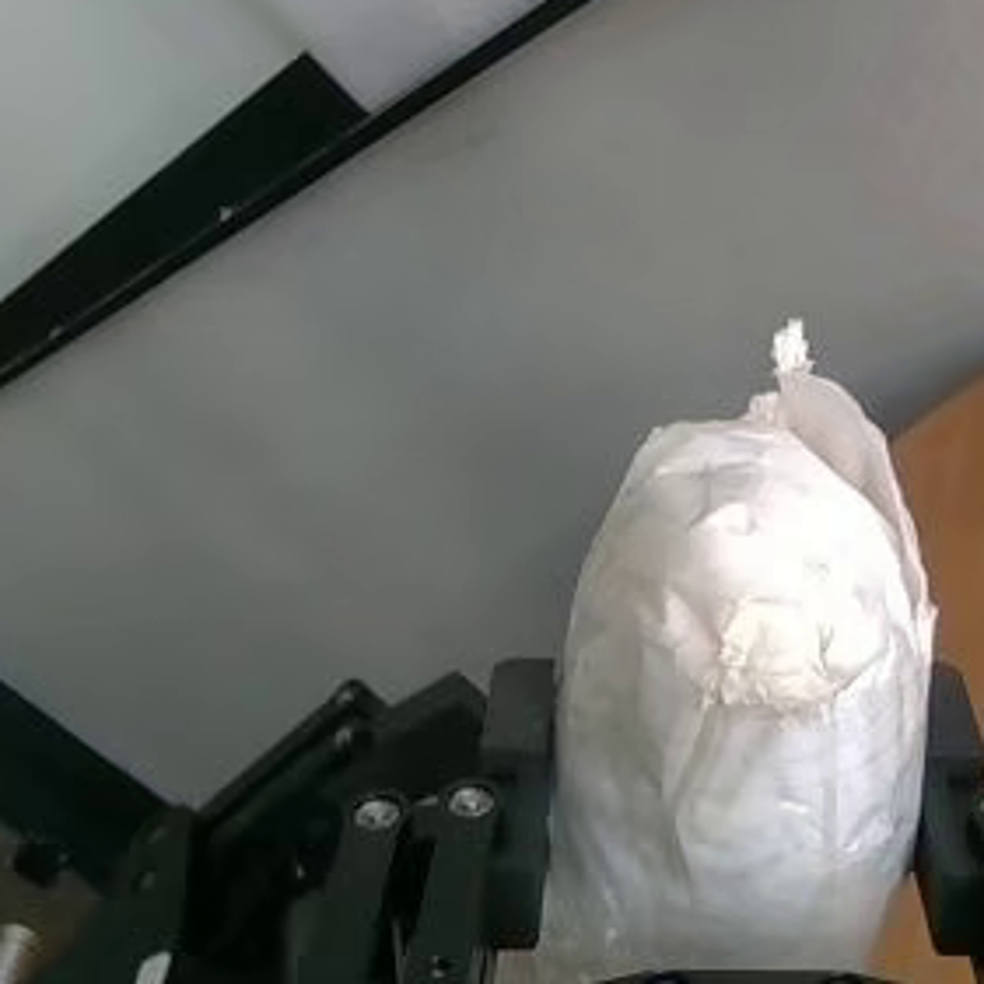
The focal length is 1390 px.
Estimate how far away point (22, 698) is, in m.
2.113
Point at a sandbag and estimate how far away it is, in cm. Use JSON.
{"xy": [751, 677], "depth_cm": 13.7}
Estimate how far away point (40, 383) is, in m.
1.198
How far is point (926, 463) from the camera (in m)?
0.615
